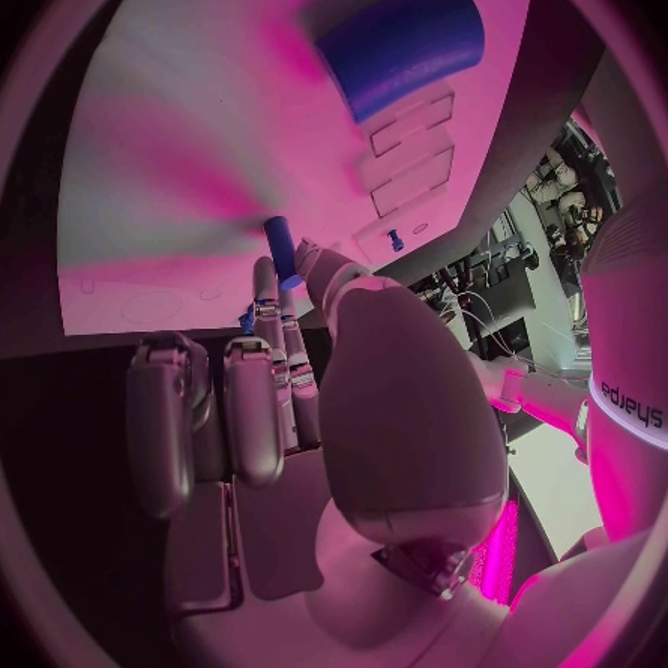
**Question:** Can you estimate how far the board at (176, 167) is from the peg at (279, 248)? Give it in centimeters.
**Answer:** 7.3 centimeters

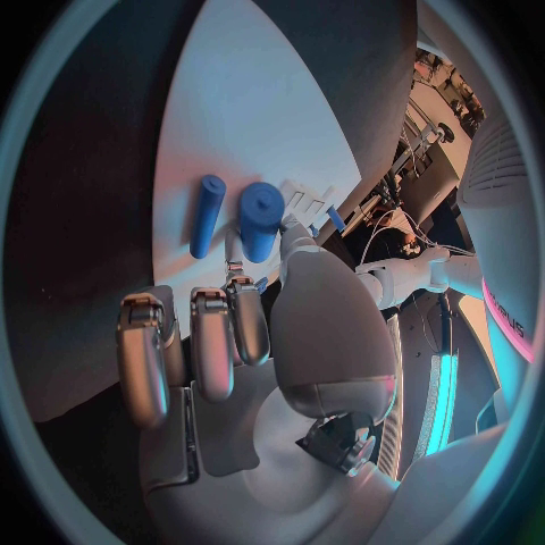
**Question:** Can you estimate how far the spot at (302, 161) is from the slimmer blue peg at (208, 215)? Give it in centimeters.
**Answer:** 9.7 centimeters

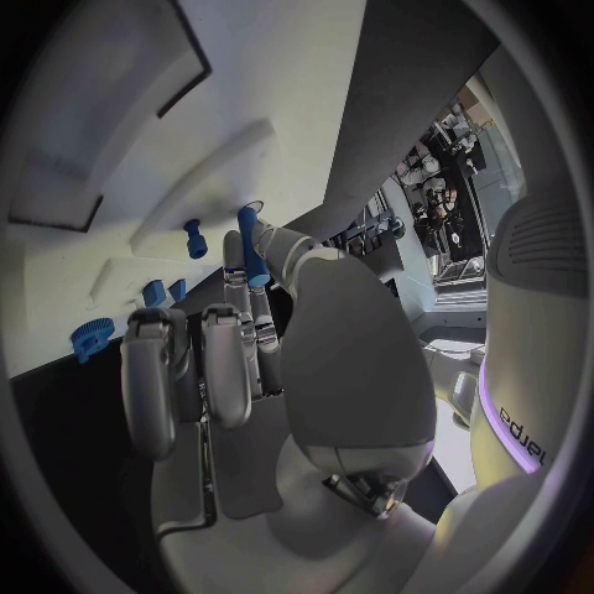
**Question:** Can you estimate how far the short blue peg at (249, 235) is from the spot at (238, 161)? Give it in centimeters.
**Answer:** 4.3 centimeters

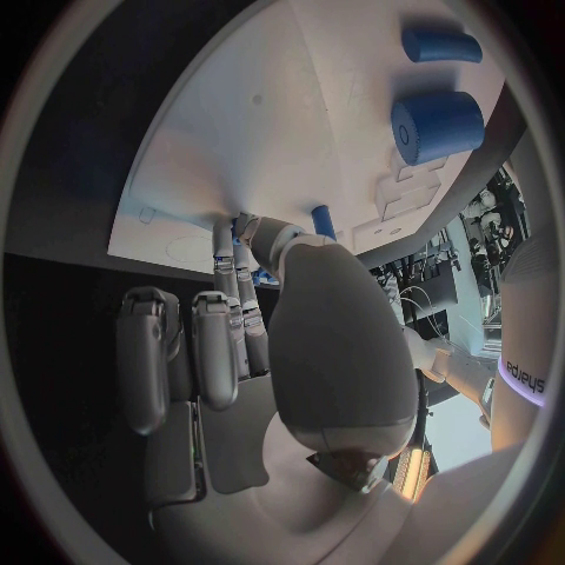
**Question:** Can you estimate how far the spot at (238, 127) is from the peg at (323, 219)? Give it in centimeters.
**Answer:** 9.2 centimeters

